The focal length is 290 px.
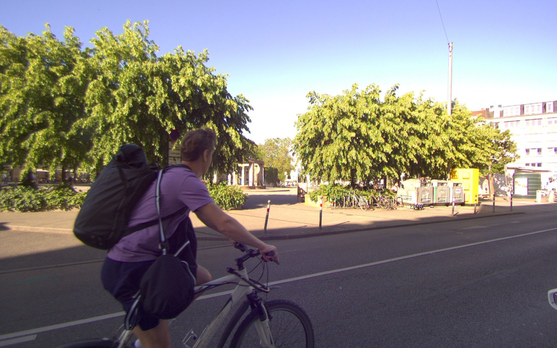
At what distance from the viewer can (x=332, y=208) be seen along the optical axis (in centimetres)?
1470

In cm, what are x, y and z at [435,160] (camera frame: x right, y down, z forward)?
(1019, -81, 1868)

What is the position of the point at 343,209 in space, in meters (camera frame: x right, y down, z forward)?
(3.27, 1.71, 14.50)

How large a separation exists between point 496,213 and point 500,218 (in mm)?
2782

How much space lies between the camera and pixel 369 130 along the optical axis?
15.9 m

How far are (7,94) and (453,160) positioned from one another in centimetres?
2448

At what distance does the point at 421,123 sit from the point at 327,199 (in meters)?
7.83

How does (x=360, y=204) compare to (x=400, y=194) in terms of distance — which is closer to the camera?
(x=360, y=204)

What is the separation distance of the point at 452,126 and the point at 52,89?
72.4 feet

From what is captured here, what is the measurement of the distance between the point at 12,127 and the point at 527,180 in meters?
41.7

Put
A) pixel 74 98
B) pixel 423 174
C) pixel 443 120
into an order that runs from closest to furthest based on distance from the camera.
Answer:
pixel 74 98
pixel 443 120
pixel 423 174

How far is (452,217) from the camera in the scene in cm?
1300

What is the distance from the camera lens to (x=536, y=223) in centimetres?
1065

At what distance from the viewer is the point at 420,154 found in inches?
683

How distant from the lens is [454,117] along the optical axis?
2024 cm

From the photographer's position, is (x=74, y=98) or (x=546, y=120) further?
(x=546, y=120)

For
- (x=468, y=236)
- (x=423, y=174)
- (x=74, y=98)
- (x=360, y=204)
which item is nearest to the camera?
(x=468, y=236)

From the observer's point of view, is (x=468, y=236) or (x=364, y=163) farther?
(x=364, y=163)

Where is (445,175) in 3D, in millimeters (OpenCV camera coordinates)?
(11684, 133, 20096)

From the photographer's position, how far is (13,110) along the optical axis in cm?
1109

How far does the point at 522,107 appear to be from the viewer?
217 ft

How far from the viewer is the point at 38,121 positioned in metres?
12.8

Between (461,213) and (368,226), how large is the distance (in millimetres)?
6928
